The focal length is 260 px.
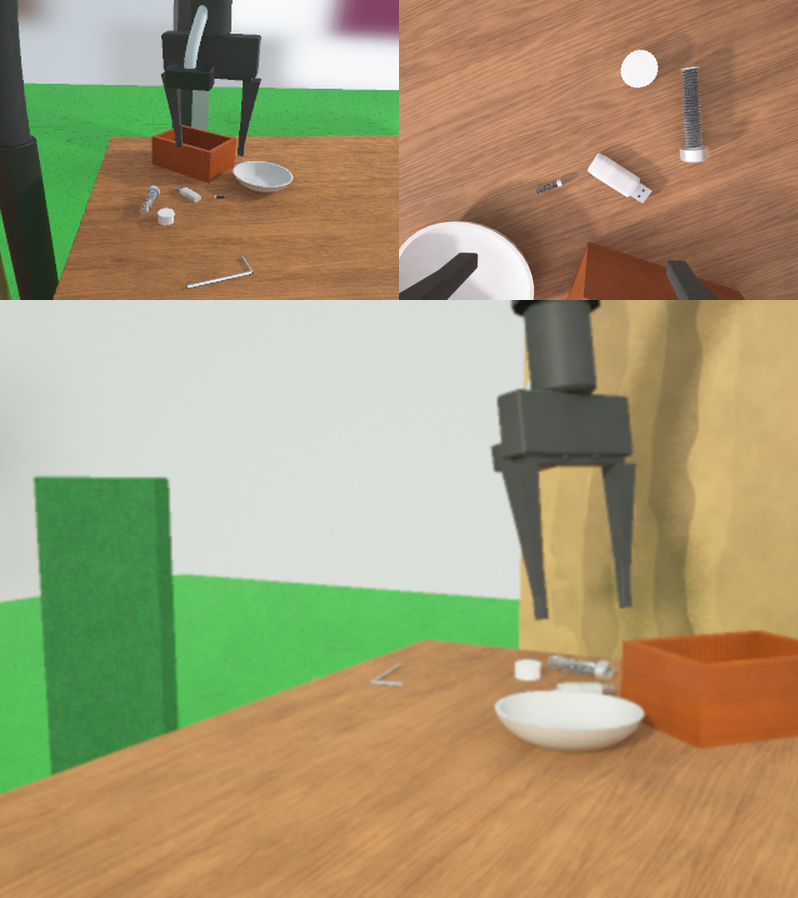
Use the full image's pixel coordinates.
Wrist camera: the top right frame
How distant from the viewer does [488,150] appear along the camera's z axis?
190 millimetres

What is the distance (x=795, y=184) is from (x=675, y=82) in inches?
4.68

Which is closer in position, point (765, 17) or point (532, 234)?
point (765, 17)

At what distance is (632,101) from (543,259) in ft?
0.463

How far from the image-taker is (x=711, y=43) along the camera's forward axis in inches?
6.82

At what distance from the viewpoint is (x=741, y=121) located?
0.184 metres

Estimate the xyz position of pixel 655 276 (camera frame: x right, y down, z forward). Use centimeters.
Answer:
(4.2, 9.3, 19.0)

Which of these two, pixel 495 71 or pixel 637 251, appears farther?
pixel 637 251

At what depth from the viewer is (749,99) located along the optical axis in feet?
0.592

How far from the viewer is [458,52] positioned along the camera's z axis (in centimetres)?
17.6

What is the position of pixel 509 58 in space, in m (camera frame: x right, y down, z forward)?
(-0.060, -0.062, 0.176)

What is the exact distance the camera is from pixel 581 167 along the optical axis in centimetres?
19.2

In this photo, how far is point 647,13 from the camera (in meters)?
0.170

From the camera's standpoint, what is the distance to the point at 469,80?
0.589 ft

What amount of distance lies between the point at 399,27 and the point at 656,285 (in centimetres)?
24.6

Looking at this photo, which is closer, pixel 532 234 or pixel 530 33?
pixel 530 33

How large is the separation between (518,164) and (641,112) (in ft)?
0.318
